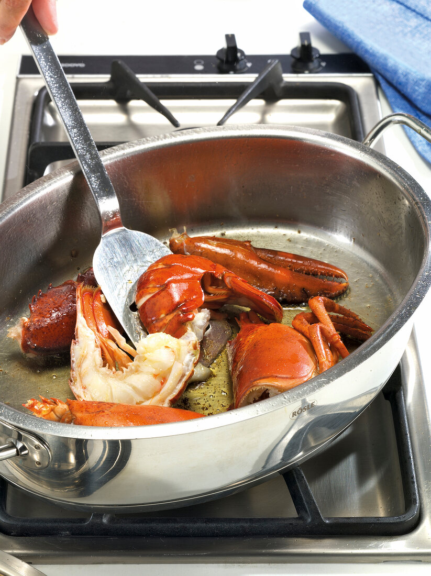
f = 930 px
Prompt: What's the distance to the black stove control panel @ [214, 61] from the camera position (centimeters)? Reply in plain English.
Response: It's roughly 81.2 centimeters from the lens.

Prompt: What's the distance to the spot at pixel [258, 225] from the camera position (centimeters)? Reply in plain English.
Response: It's roughly 71.4 centimeters from the lens.

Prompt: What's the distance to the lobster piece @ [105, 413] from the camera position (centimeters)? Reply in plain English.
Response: It's roughly 53.2 centimeters from the lens.

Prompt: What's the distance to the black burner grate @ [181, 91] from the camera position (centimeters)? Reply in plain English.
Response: It's roughly 77.4 centimeters from the lens.

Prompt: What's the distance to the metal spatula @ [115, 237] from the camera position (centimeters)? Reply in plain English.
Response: It's roughly 65.0 centimeters from the lens.

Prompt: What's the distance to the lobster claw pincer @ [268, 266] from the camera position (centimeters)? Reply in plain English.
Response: It's roughly 65.6 centimeters from the lens.

